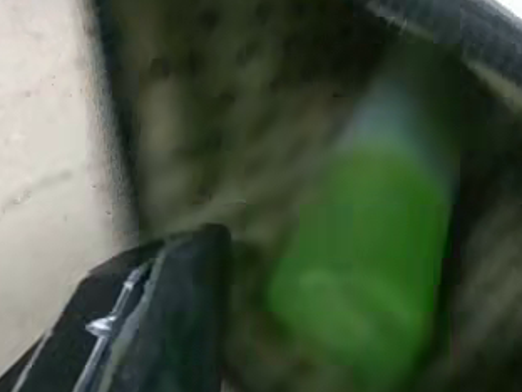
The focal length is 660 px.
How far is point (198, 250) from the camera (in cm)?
8.3
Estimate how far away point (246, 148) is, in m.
0.11
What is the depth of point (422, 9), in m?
0.07
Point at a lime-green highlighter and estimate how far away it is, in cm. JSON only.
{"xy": [355, 278], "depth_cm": 9.6}
